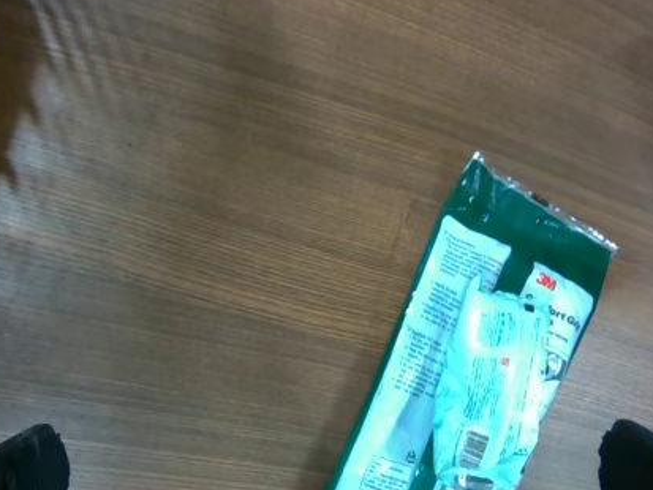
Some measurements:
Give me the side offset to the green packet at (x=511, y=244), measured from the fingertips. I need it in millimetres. right by 117 mm
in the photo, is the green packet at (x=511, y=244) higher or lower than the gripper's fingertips higher
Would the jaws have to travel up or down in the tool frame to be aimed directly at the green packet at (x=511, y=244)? down
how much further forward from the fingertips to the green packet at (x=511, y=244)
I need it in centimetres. 24.2 cm
